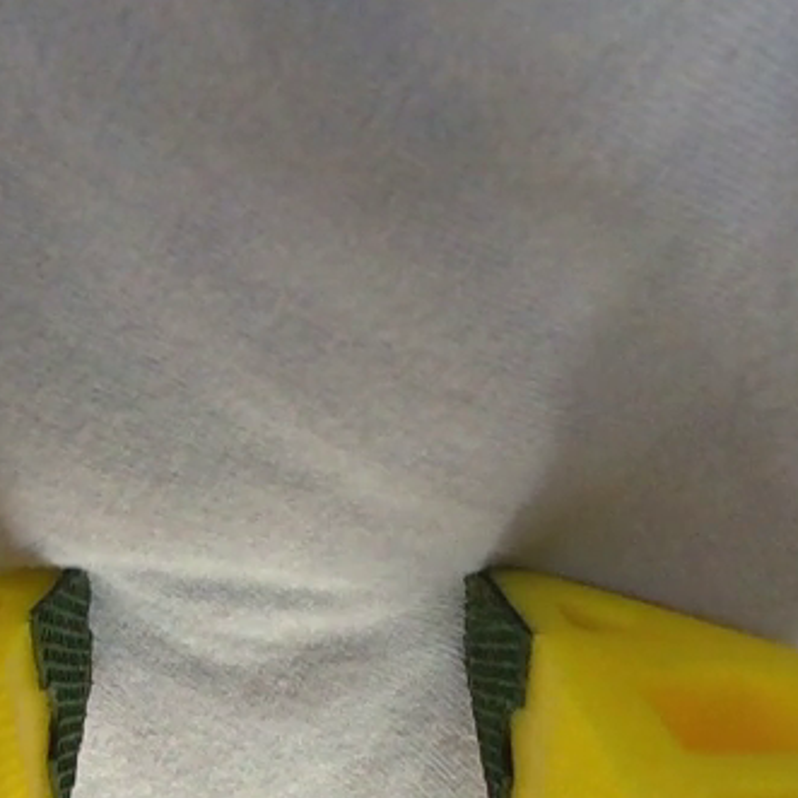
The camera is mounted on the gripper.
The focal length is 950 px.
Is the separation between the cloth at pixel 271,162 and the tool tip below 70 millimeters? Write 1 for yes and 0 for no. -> 1
